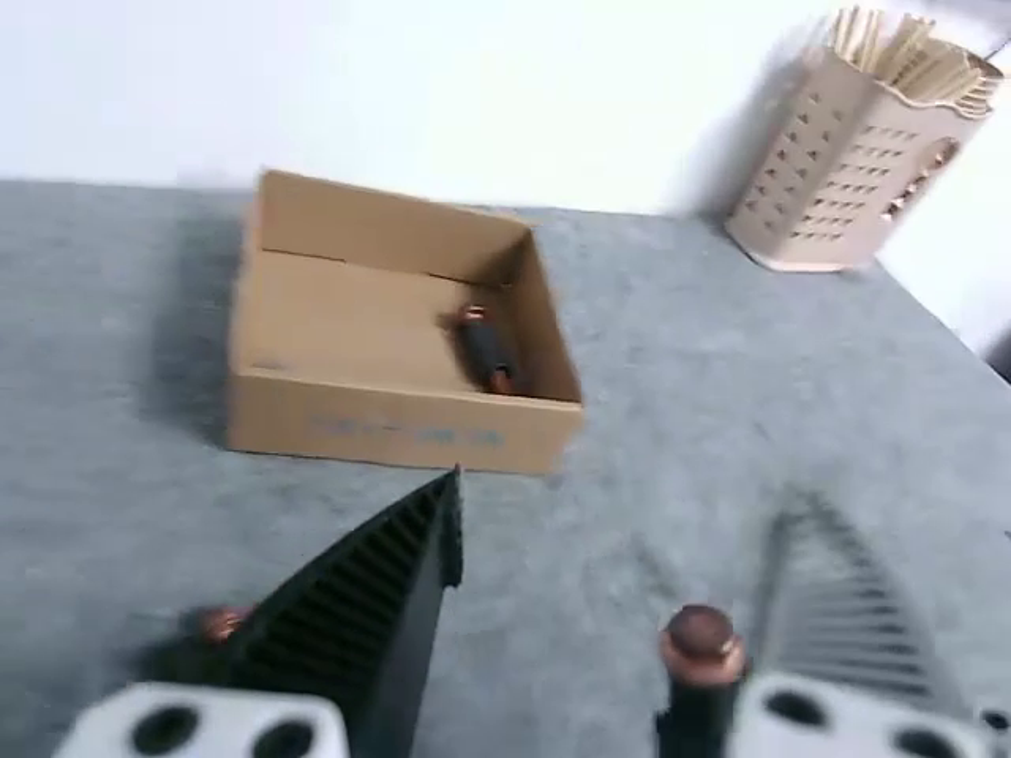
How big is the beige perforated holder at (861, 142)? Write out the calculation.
Real size ≈ 15.2 cm
Edge pixels: (799, 270), (898, 94)
Size in the image = √((898 − 799)² + (270 − 94)²) = 202 px
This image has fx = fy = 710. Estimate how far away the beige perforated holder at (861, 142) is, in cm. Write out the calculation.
Depth = focal length × real size ÷ size in the image = 710 × 15.2 ÷ 202 = 53.4 cm
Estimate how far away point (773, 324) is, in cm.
52.8
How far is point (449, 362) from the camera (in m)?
0.390
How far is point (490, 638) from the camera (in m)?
0.287
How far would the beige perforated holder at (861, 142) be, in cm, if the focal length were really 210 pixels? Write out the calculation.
Depth = focal length × real size ÷ size in the image = 210 × 15.2 ÷ 202 = 15.8 cm
